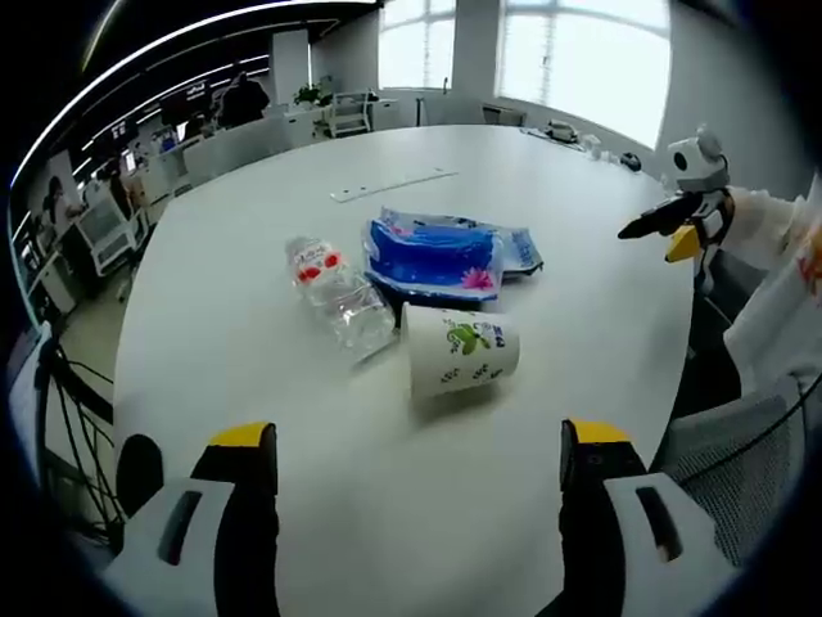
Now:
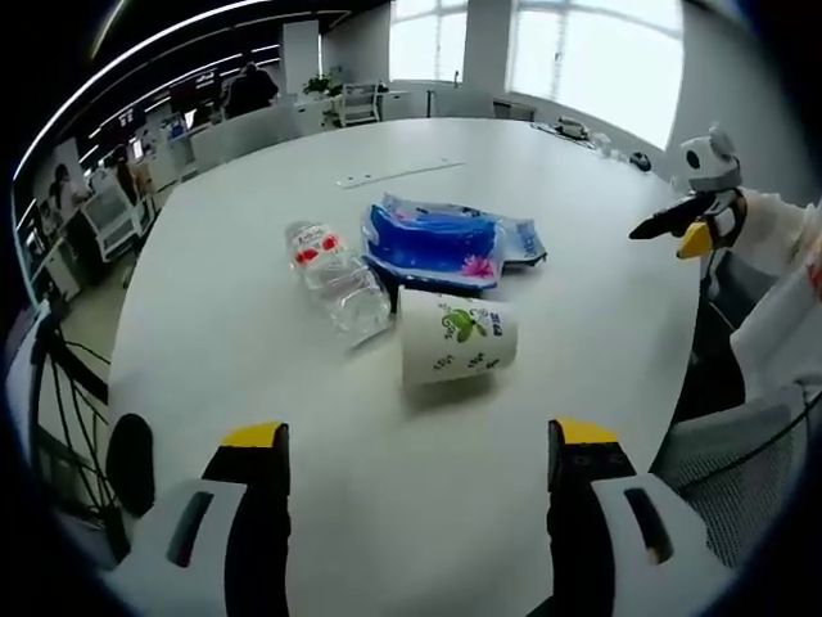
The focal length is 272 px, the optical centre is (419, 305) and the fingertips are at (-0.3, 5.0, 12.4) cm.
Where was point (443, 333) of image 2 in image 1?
[449, 347]
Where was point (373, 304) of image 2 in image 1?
[376, 319]
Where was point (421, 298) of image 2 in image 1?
[427, 315]
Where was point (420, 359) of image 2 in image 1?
[428, 373]
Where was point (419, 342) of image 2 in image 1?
[425, 357]
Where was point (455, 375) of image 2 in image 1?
[461, 387]
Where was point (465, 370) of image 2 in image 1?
[470, 381]
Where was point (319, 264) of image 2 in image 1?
[321, 281]
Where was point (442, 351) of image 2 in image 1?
[448, 364]
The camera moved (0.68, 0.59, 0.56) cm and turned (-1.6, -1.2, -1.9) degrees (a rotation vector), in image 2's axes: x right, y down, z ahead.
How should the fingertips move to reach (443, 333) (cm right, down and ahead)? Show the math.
Same point in image 1: (449, 347)
Lens distortion: small
With the camera's turn undone = (449, 347) rotated by (1.6, 1.2, 1.9) degrees = (453, 340)
Shift in x = 453 - 443 = 10 px
Pixels from centre = 453 - 419 = 34 px
Depth = (focal length * move right - pixels from centre * move ahead) / shift = (272 * 0.68 - 34 * 0.56) / 10 = (184.96 - 19.04) / 10 = 165.92 / 10 = 16.6 cm
Right of the camera = (x - centre x) * depth / focal length = (443 - 419) * 16.6 / 272 = 1.5 cm
Down from the camera = (y - centre y) * depth / focal length = (333 - 305) * 16.6 / 272 = 1.7 cm
Offset = (right, down, depth) - fingertips = (1.5, 1.7, 16.6) - (-0.3, 5.0, 12.4) = (1.8, -3.3, 4.2) cm
Between the fingers? no
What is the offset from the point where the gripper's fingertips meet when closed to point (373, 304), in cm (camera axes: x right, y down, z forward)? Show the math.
Same point in image 1: (376, 319)
Lens distortion: small
With the camera's turn undone = (376, 319) rotated by (1.6, 1.2, 1.9) degrees = (382, 310)
Shift in x = 382 - 373 = 9 px, too small to triangulate
Estimated depth ≈ 22.1 cm
Right of the camera = (x - centre x) * depth / focal length = (373 - 419) * 22.1 / 272 = -3.7 cm
Down from the camera = (y - centre y) * depth / focal length = (304 - 305) * 22.1 / 272 = -0.1 cm
Offset = (right, down, depth) - fingertips = (-3.7, -0.1, 22.1) - (-0.3, 5.0, 12.4) = (-3.4, -5.1, 9.7) cm
Between the fingers? no
